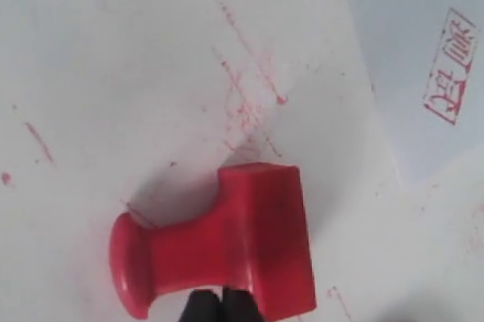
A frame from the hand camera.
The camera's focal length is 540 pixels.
1. Length of the red stamp seen at <442, 99> (longest side)? In centimetres, please.
Along its longest axis, the red stamp seen at <442, 99> measures 3.9 centimetres.
